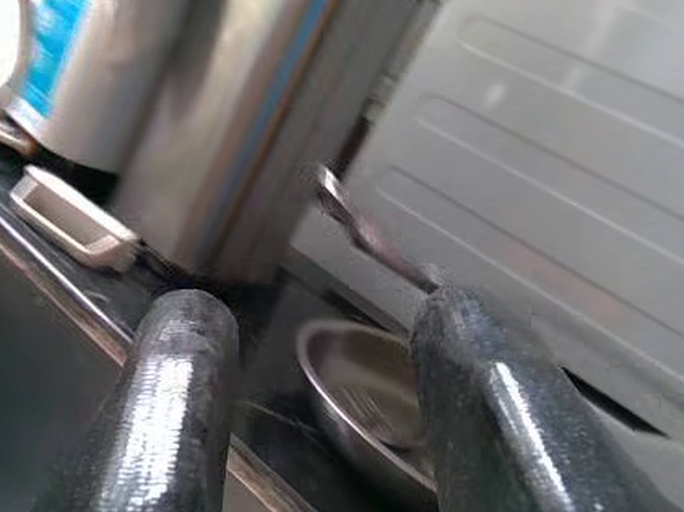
In this image, is the spot at pixel [290, 347] over 700 mm away from the camera?
=> No.
Does the spot at pixel [465, 127] appear closer to the camera than the spot at pixel [291, 215] in this picture?
=> No.
Less than 1000 mm between the lens and the spot at pixel [415, 69]?
=> Yes.
Camera-to-spot at pixel [675, 392] range? Use millimeters. Leave out the unit.
=> 558
